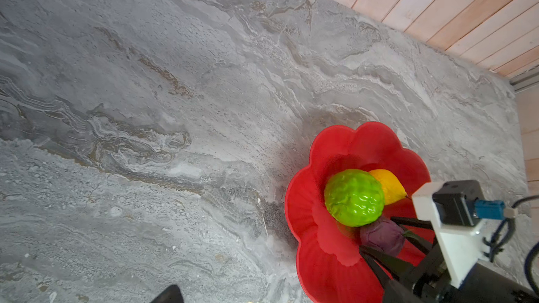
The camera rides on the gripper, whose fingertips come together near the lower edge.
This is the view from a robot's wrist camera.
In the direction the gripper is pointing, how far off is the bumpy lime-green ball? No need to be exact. 0.15m
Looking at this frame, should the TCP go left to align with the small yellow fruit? no
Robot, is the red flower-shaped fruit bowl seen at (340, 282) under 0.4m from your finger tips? yes
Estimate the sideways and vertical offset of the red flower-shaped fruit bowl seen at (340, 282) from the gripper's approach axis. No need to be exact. right by 0.08m, then down by 0.15m
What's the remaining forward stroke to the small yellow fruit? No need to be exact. 0.19m
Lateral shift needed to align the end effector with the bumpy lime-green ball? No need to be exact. right by 0.09m
